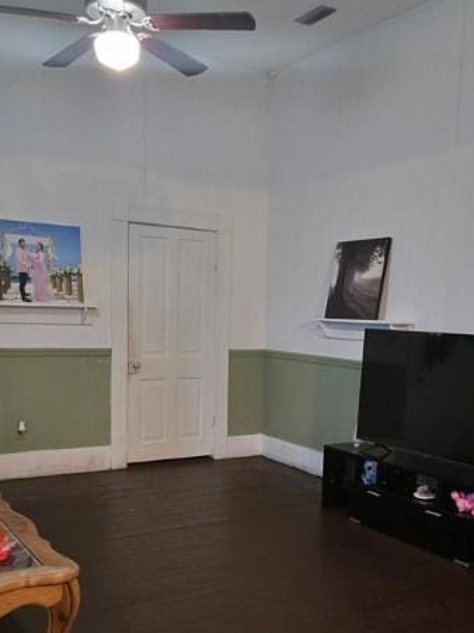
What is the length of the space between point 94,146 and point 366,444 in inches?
130

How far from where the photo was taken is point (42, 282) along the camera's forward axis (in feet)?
18.4

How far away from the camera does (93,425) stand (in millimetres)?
5802

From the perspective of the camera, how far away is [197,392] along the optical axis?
20.9 ft

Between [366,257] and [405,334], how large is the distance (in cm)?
105

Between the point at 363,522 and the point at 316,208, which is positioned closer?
the point at 363,522

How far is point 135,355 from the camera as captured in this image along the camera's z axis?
6.04 meters

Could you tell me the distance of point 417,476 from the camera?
4255mm

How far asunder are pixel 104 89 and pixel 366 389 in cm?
332

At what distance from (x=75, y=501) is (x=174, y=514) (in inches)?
30.8

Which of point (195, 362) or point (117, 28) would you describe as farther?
point (195, 362)

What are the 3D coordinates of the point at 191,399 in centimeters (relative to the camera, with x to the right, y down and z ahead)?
(-43, 78, 633)

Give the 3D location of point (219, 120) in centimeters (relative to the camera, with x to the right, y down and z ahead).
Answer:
(-16, -176, 647)

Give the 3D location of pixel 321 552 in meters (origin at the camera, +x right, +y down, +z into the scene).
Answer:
(0.50, 1.40, 3.90)

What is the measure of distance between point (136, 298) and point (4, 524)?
3.30 m

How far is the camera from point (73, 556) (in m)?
3.78

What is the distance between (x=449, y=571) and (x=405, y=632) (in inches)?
33.9

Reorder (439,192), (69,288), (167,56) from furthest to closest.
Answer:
(69,288) → (439,192) → (167,56)

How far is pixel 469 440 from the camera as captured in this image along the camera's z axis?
3964mm

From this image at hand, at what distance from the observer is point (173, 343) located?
6.25 m

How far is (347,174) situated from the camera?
5703 millimetres

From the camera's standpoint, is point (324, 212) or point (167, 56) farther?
point (324, 212)

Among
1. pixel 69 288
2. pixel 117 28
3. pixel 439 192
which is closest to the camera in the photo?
pixel 117 28
